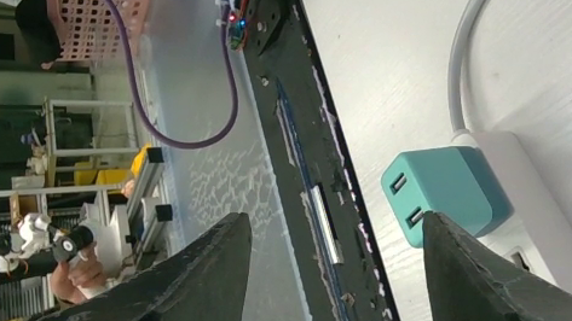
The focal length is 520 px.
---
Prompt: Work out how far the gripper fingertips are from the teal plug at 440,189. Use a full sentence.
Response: The Euclidean distance from the gripper fingertips to the teal plug at 440,189 is 9.0 centimetres.

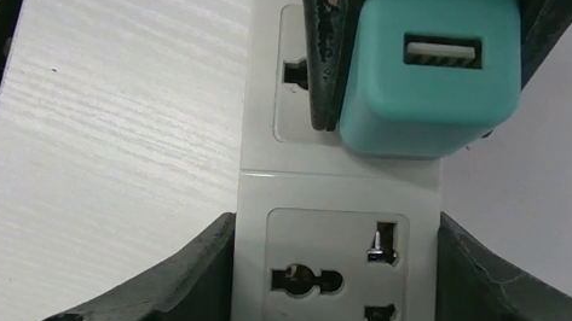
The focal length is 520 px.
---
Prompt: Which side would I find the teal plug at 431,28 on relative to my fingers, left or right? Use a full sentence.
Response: The teal plug at 431,28 lies to the gripper's right.

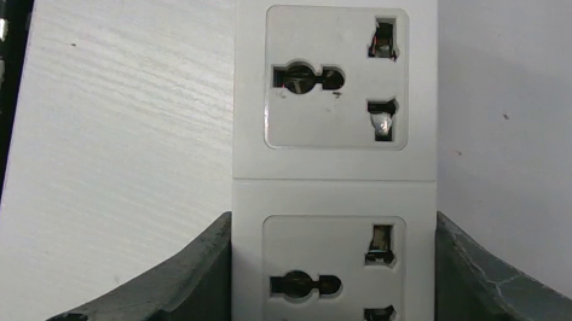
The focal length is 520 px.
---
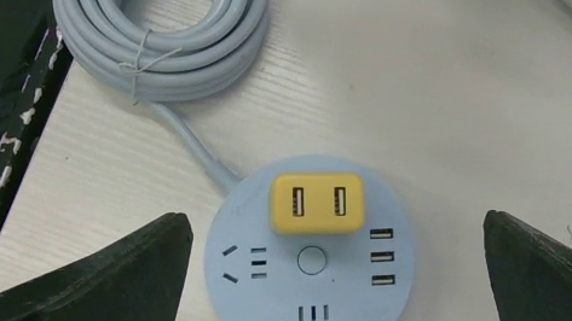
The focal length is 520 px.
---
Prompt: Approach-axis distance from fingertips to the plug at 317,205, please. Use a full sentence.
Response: Counting only the direction the gripper points, the plug at 317,205 is ahead of the jaw tips by 4.5 centimetres.

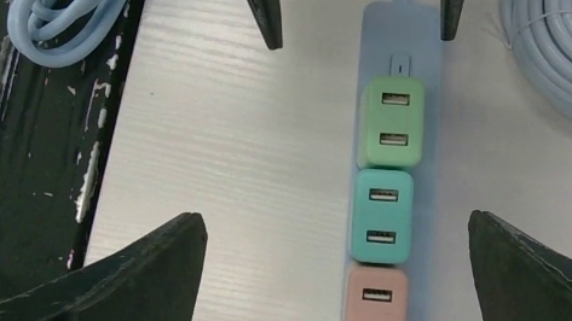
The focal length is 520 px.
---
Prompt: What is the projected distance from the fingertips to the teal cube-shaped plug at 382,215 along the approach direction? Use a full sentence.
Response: To be level with the teal cube-shaped plug at 382,215, the gripper must still advance 4.2 centimetres.

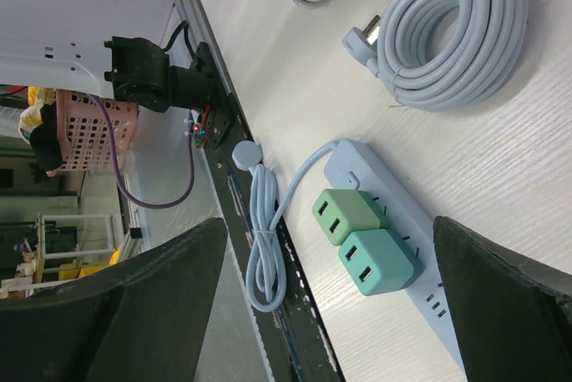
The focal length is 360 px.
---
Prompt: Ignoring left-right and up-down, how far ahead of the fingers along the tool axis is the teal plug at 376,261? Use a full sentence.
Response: In the pointing direction, the distance still to close between the jaws and the teal plug at 376,261 is 2.6 centimetres.

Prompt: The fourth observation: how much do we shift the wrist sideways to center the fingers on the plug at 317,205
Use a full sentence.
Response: With respect to the gripper tips, the lateral displacement of the plug at 317,205 is 0.8 centimetres to the left.

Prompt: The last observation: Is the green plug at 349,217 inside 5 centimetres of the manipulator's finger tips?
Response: No

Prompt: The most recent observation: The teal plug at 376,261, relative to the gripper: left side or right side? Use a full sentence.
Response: Measured against the claw, the teal plug at 376,261 lies right.

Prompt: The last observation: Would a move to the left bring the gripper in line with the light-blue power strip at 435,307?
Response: No

